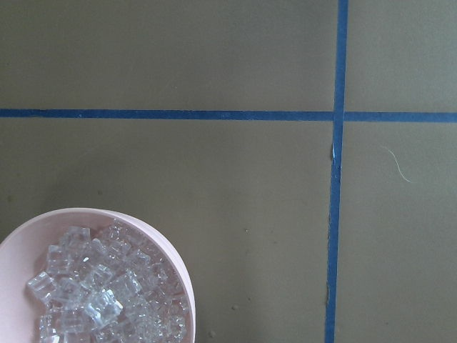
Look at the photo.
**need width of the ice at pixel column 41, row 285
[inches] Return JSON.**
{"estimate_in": 1.0}

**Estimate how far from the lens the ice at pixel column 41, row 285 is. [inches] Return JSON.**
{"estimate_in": 13.6}

